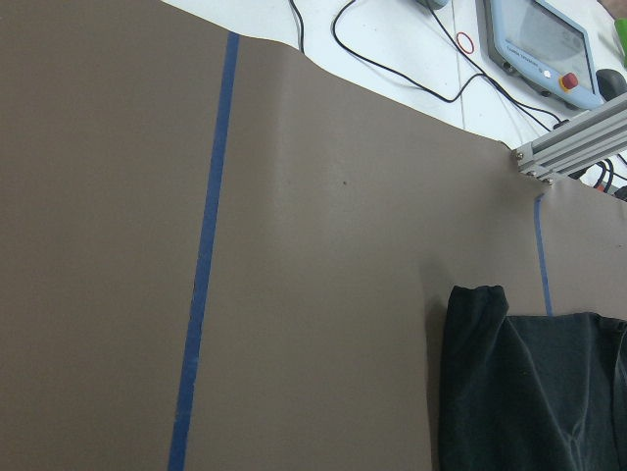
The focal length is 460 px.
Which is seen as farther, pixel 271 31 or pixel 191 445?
pixel 271 31

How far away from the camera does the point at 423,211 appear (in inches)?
18.10

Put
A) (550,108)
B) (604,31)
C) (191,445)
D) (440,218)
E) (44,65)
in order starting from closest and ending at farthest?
(191,445) < (44,65) < (440,218) < (550,108) < (604,31)

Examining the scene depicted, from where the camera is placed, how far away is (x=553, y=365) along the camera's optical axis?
1.594 feet

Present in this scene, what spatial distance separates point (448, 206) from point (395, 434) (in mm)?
234

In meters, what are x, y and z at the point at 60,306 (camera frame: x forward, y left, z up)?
(0.278, 0.155, -0.042)

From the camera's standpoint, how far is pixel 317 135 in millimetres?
418

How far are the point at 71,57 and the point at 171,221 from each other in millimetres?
138

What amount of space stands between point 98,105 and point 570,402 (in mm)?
515

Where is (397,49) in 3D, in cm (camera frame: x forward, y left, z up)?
(68.8, -12.6, 28.4)

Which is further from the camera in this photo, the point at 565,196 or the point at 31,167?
the point at 565,196

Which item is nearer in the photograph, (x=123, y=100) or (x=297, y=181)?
(x=123, y=100)

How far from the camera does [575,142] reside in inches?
19.78

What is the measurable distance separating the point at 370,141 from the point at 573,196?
1.098ft

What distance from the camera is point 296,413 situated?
333mm

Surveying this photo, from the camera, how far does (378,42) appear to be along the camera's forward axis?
0.67 metres

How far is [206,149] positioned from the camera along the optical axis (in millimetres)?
358

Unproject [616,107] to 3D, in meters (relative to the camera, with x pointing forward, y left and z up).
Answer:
(0.462, -0.308, 0.133)

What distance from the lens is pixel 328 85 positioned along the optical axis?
443 millimetres

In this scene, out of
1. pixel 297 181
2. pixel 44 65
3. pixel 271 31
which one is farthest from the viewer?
pixel 271 31

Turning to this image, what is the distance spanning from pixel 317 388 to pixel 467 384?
5.52 inches

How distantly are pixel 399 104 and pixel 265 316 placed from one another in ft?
0.91

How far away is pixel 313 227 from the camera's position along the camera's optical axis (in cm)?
38.8
